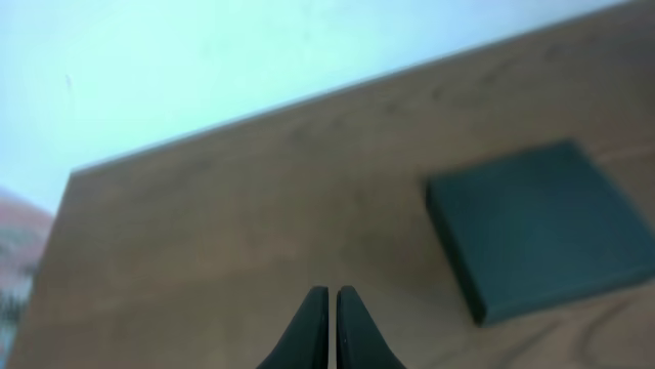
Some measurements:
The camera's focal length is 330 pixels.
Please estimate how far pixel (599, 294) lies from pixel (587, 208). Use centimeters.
11.1 cm
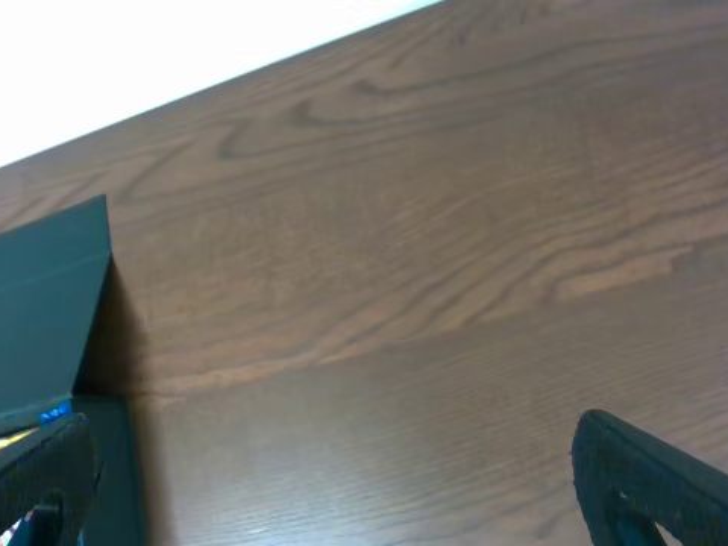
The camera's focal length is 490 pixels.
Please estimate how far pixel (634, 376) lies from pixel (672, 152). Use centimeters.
20.7 cm
